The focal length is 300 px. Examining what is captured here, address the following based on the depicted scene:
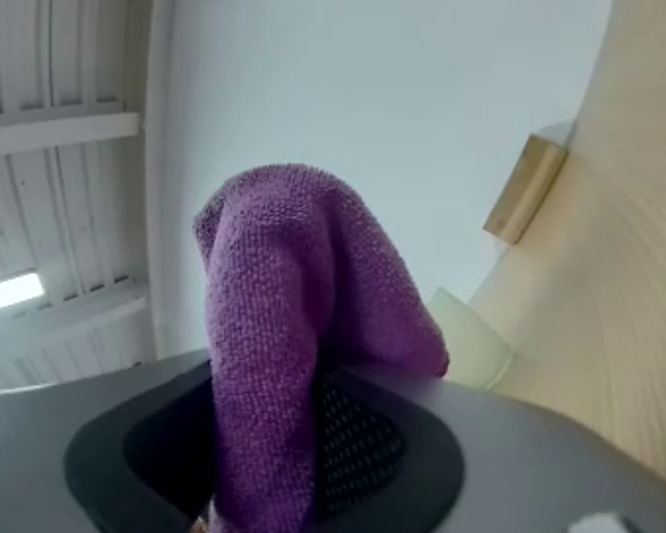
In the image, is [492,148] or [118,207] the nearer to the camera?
[492,148]

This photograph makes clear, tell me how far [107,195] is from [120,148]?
382 millimetres

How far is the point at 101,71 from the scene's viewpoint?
1.177 metres

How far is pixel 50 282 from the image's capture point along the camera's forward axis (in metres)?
1.725

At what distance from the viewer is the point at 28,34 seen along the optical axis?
0.724 m

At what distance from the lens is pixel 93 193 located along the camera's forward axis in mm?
1635

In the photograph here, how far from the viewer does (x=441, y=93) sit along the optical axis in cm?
69.4

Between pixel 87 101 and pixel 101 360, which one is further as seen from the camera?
pixel 101 360

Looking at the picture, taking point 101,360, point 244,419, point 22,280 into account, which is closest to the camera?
point 244,419

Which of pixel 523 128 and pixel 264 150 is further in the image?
pixel 264 150

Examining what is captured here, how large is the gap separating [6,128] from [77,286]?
1534mm

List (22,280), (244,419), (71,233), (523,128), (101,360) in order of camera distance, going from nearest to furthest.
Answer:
(244,419), (523,128), (22,280), (71,233), (101,360)

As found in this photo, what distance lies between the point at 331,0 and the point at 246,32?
40.0 cm

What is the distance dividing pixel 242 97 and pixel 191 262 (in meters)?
1.177

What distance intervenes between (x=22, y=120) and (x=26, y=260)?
1.100 meters

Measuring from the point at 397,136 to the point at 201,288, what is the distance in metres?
1.577

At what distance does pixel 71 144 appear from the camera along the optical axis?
131.2cm

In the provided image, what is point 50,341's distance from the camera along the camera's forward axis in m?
1.761

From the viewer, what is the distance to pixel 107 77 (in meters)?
1.230

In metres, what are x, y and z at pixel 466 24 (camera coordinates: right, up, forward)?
(0.360, 0.562, 0.574)

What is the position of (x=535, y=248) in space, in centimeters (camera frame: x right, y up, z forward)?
(34.5, 1.7, 48.4)

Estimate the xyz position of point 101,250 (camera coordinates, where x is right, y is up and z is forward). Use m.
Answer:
(-1.837, 0.051, 1.965)

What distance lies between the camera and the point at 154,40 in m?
1.058
